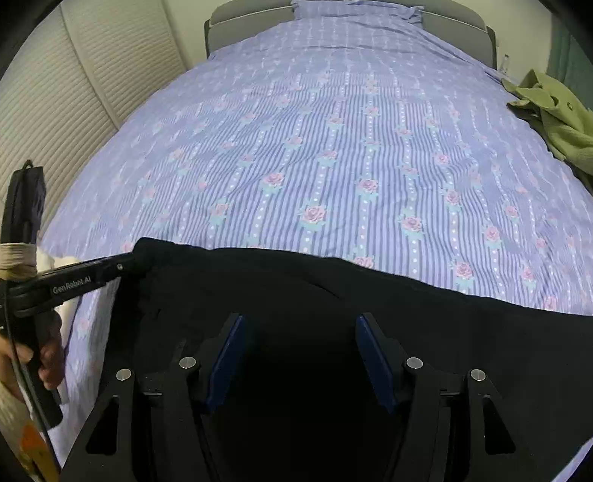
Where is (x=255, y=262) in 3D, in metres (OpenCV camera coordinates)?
(-0.031, 0.017, 0.176)

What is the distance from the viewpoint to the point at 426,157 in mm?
251

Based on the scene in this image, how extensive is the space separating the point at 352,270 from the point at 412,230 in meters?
0.086

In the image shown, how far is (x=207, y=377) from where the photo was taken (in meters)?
0.066

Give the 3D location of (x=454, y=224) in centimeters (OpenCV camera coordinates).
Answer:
(16.3, -2.0, 20.0)

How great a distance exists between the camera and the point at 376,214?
0.216m

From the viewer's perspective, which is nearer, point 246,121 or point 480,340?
point 480,340

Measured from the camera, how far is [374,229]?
0.207 metres

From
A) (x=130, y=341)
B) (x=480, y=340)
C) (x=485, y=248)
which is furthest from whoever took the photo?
(x=485, y=248)

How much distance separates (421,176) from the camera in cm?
23.5

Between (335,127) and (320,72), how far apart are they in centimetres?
27.5

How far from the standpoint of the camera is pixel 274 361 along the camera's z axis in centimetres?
13.1

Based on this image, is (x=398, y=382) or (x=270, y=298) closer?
(x=398, y=382)

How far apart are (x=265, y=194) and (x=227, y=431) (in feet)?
0.727

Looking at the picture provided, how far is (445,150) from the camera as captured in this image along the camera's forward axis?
256 millimetres

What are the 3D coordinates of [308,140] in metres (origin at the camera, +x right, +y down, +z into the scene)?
(0.015, -0.133, 0.287)

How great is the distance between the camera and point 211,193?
263 mm

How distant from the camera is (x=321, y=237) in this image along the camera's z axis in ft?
0.687

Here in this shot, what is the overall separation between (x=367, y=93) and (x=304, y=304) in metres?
0.390

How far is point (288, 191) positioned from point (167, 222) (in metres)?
0.152

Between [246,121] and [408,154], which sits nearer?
[408,154]

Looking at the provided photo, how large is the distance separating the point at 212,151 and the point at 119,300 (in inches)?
9.45

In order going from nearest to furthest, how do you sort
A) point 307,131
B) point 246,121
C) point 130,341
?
point 130,341 → point 307,131 → point 246,121
